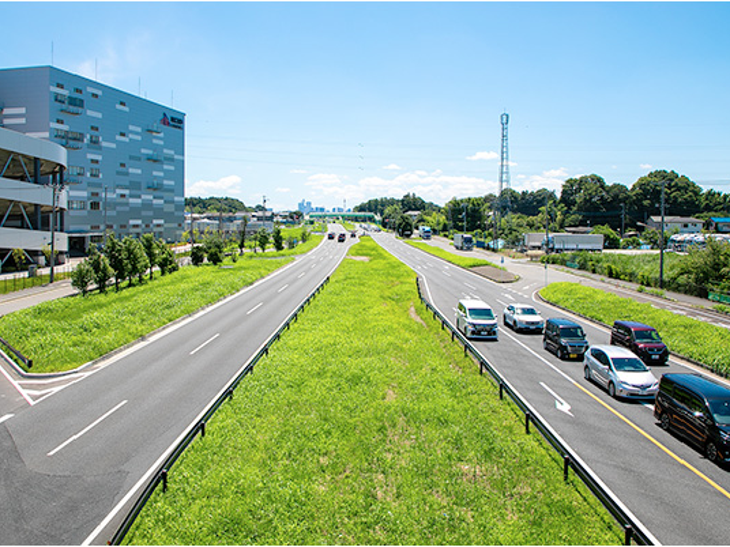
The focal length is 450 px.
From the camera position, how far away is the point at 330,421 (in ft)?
46.9

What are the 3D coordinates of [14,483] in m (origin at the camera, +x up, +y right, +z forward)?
(-5.45, -9.06, 11.81)

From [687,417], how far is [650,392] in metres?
3.63

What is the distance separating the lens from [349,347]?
2266cm

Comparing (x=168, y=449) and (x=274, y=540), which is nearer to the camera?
(x=274, y=540)

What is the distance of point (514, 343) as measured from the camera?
26308 mm

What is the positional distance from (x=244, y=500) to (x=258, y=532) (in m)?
1.09

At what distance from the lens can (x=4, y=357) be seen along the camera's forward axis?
76.8 ft

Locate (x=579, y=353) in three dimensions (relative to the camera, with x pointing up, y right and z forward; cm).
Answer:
(-416, 1119, 2286)

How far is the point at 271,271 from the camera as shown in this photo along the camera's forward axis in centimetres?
6102

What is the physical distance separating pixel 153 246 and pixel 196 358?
36.1 m

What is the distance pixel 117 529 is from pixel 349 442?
5920 mm

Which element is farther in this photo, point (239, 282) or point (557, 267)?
point (557, 267)

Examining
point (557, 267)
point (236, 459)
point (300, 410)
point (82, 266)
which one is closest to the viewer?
point (236, 459)

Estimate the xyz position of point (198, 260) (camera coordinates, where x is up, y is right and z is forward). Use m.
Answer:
(1.81, -23.66, 64.09)

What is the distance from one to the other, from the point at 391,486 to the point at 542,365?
1370cm

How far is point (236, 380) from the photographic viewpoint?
1708 cm

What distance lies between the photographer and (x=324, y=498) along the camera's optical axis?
10.5m

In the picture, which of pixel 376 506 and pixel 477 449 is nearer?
pixel 376 506

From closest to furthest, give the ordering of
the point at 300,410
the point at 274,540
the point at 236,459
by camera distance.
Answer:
the point at 274,540 → the point at 236,459 → the point at 300,410

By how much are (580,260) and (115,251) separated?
57927 mm

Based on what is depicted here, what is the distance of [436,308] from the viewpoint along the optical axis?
3714cm

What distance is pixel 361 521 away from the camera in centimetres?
972
